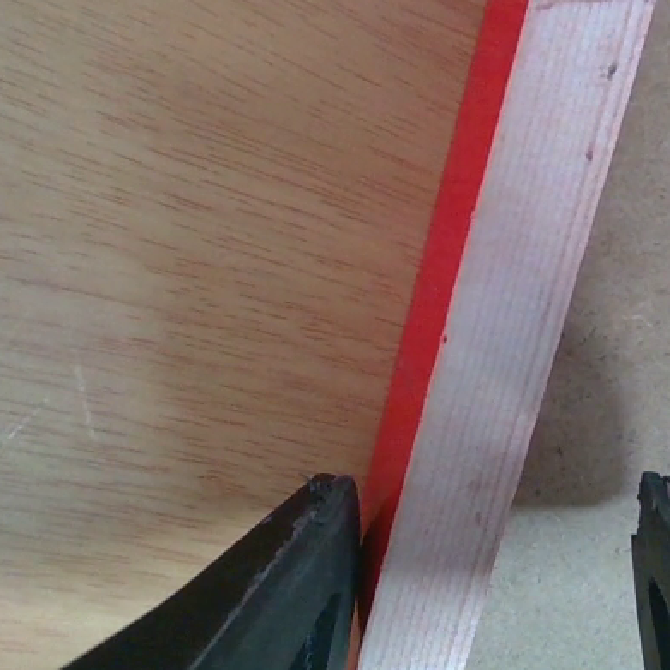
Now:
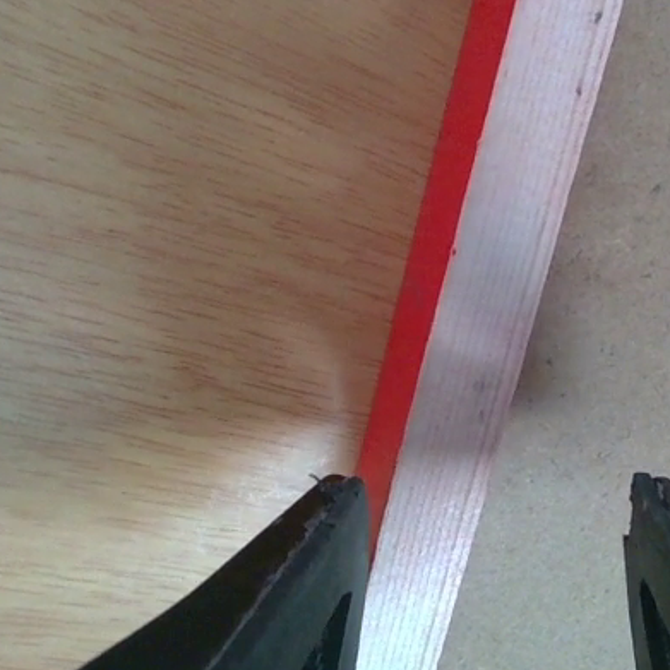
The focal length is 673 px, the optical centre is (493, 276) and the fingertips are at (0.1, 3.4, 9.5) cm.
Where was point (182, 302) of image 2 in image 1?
[210, 409]
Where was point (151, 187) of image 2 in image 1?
[177, 292]
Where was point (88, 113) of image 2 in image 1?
[110, 219]
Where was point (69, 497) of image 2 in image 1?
[91, 612]
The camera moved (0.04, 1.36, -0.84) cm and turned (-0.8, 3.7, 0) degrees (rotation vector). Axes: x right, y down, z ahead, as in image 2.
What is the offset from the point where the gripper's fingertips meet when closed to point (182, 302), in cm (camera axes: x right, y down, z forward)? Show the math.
Same point in image 1: (210, 409)
Lens distortion: small
Corrected for the turn = (210, 409) rotated by (0.8, -3.7, 0) degrees = (158, 403)
Shift in y = 403 - 302 = 101 px
Pixels from centre = 403 - 276 = 127 px
Depth = (focal length × move down - pixels from centre × move ahead) / shift = (673 × 1.36 - 127 × (-0.84)) / 101 = (915.28 - (-106.68)) / 101 = 1021.96 / 101 = 10.1 cm
Right of the camera = (x - centre x) × depth / focal length = (182 - 493) × 10.1 / 673 = -4.7 cm
Down from the camera = (y - centre y) × depth / focal length = (302 - 276) × 10.1 / 673 = 0.4 cm
From the fingertips = (right, down, depth) - fingertips = (-4.7, 0.4, 10.1) - (0.1, 3.4, 9.5) = (-4.8, -3.0, 0.6) cm
Between the fingers? no
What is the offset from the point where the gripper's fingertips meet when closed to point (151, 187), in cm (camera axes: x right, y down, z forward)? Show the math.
Same point in image 1: (177, 292)
Lens distortion: small
Corrected for the turn = (177, 292) rotated by (0.8, -3.7, 0) degrees = (122, 283)
Shift in y = 283 - 187 = 96 px
Pixels from centre = 283 - 276 = 7 px
Depth = (focal length × move down - pixels from centre × move ahead) / shift = (673 × 1.36 - 7 × (-0.84)) / 96 = (915.28 - (-5.88)) / 96 = 921.16 / 96 = 9.6 cm
Right of the camera = (x - centre x) × depth / focal length = (151 - 493) × 9.6 / 673 = -4.9 cm
Down from the camera = (y - centre y) × depth / focal length = (187 - 276) × 9.6 / 673 = -1.3 cm
From the fingertips = (right, down, depth) - fingertips = (-4.9, -1.3, 9.6) - (0.1, 3.4, 9.5) = (-5.0, -4.7, 0.1) cm
Between the fingers? no
